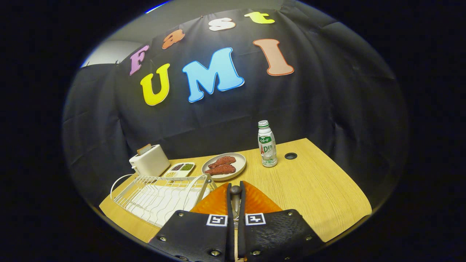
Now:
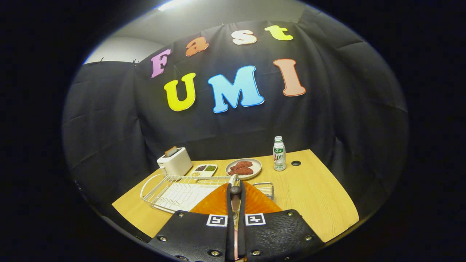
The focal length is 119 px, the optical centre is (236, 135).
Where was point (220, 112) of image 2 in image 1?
[196, 101]
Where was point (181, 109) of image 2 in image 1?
[156, 103]
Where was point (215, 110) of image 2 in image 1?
[191, 99]
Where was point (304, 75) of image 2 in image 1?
[290, 54]
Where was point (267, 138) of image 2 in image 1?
[252, 127]
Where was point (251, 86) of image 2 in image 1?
[228, 67]
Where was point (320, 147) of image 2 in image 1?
[318, 136]
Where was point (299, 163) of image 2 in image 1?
[295, 155]
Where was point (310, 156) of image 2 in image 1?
[308, 146]
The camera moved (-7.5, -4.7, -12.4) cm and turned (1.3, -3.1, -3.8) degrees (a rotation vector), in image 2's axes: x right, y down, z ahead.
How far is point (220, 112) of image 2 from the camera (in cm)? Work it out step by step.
Same point in image 1: (196, 101)
Lens distortion: too large to triangulate
Depth by eye: about 75.7 cm
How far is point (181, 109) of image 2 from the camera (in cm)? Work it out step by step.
Same point in image 1: (156, 103)
Lens distortion: too large to triangulate
Depth by eye: about 79.9 cm
